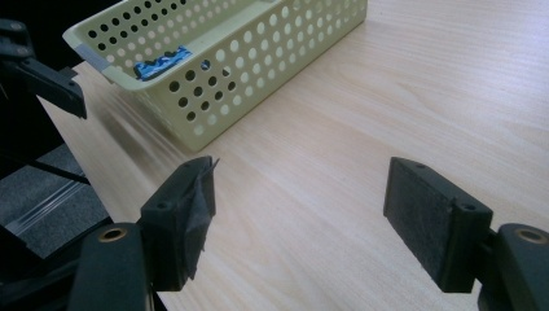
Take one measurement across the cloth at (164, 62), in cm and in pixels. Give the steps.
Real span ≈ 7.0 cm
Edge pixels: (135, 74), (191, 52)
Span in the image = √((191 - 135)² + (74 - 52)²) = 60 px
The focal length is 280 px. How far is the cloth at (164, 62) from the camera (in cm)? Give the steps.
Depth = focal length · real span / span in the image = 280 · 7.0 / 60 = 32.7 cm
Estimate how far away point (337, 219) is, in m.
0.19
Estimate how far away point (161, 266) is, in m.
0.07
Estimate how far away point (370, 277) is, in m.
0.16
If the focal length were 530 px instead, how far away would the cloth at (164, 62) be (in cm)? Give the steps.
Depth = focal length · real span / span in the image = 530 · 7.0 / 60 = 61.8 cm
